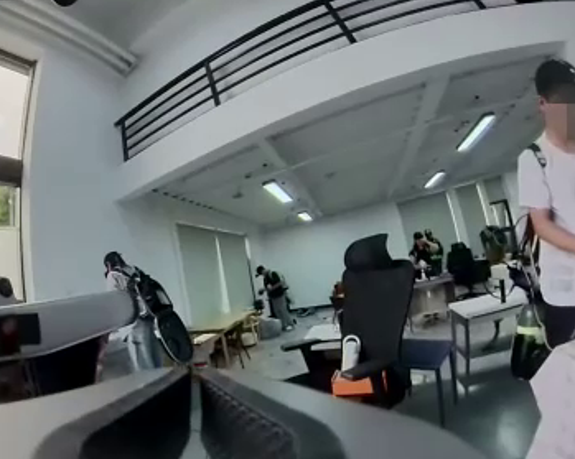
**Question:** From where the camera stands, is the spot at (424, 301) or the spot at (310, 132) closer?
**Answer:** the spot at (310, 132)

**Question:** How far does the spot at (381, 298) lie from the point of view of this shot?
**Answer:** about 1.22 m

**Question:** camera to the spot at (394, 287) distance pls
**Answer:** about 1.16 m

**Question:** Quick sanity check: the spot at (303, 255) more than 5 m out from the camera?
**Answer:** yes

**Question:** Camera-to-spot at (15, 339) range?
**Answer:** about 0.07 m

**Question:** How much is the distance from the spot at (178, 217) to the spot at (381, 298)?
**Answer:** about 3.54 m

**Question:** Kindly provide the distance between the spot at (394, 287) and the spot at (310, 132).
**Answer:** about 2.34 m

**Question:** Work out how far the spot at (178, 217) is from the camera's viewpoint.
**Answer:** about 3.89 m

